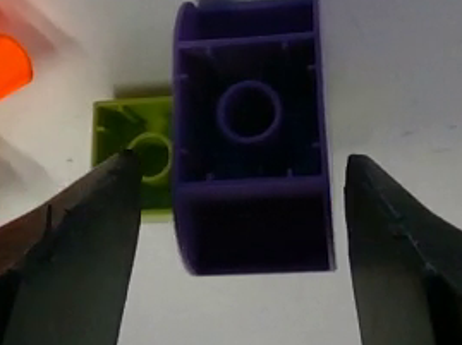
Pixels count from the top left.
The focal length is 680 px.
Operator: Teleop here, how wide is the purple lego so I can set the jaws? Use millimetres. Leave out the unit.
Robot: 32
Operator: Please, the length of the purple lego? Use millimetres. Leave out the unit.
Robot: 62
